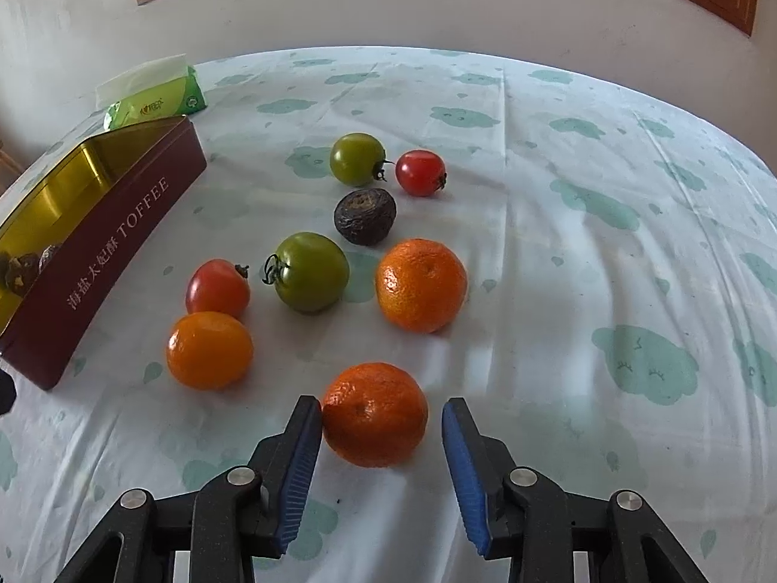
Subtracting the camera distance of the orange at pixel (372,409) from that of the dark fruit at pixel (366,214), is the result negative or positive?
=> positive
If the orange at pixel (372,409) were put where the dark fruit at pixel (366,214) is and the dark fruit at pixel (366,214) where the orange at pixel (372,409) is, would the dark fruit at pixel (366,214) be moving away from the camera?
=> no
